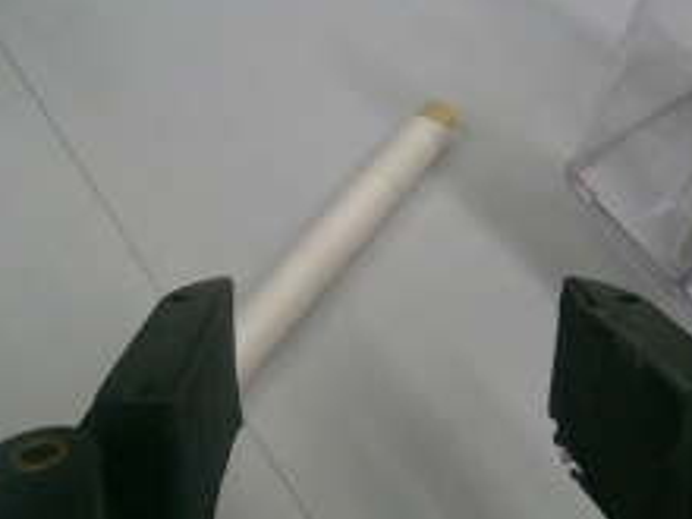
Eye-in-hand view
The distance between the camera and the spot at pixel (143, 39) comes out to 20.8 centimeters.
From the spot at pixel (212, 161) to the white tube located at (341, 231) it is 4.7 centimeters.
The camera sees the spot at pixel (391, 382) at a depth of 15.6 centimeters.
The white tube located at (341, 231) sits 16.2 centimeters from the camera.
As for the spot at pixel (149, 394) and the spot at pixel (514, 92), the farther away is the spot at pixel (514, 92).
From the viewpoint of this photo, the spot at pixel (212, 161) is 18.6 centimeters away.
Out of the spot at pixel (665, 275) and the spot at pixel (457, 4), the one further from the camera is the spot at pixel (457, 4).
